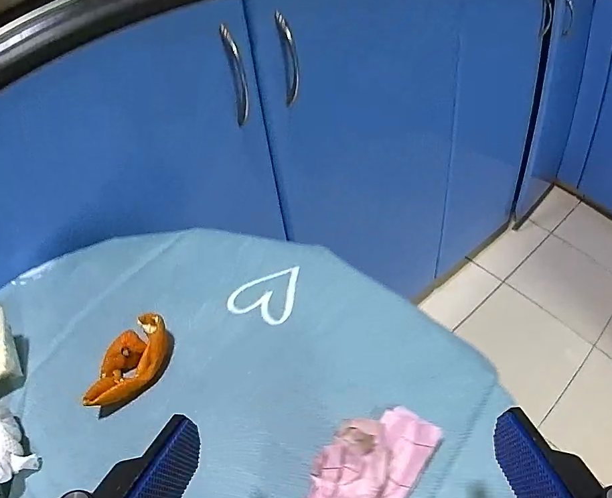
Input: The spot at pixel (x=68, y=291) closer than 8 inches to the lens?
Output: no
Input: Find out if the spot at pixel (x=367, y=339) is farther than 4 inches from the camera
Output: yes
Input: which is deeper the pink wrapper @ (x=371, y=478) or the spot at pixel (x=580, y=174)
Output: That's the spot at pixel (x=580, y=174).
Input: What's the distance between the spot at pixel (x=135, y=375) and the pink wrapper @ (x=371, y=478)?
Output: Roughly 5.5 inches.
